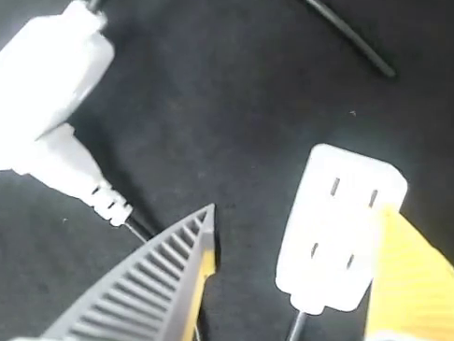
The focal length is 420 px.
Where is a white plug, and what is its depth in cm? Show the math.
Pixel: (327, 260)
Opposite edges: (311, 313), (363, 156)
Span in the image = √((363 - 311)² + (313 - 156)²) = 165 px
True span ≈ 5.5 cm
Depth = focal length × true span / span in the image = 420 × 5.5 / 165 = 14.0 cm
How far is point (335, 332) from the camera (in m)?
0.160
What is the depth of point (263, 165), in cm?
15.2
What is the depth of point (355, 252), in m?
0.137
